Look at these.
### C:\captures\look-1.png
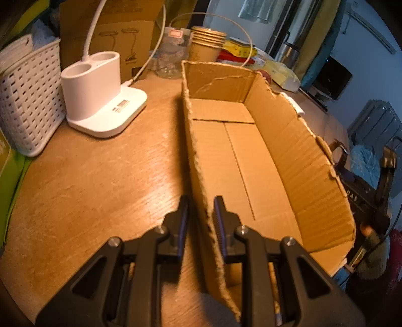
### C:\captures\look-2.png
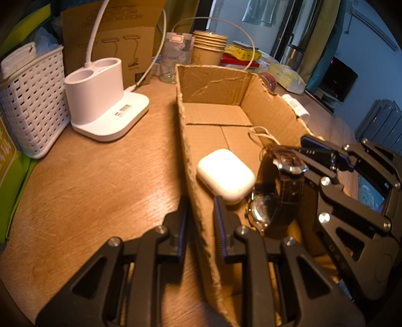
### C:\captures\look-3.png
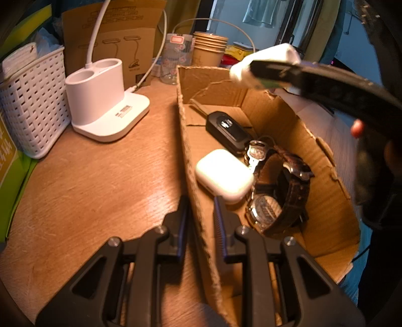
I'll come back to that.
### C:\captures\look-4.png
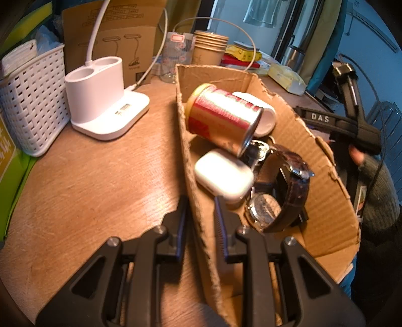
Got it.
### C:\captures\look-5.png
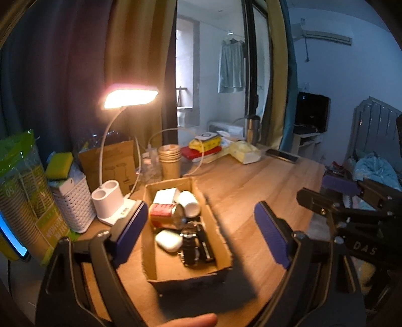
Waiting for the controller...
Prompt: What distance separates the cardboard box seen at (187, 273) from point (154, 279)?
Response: 6.0 centimeters

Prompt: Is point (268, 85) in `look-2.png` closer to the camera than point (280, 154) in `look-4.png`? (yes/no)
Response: no

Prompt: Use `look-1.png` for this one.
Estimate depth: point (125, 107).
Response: 17.4 centimeters

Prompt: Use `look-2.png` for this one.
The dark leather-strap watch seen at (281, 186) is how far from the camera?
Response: 9.1 centimeters

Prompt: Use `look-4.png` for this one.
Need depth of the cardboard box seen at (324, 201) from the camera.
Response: 10.6 centimeters

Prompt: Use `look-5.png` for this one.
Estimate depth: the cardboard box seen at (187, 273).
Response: 22.0 centimeters

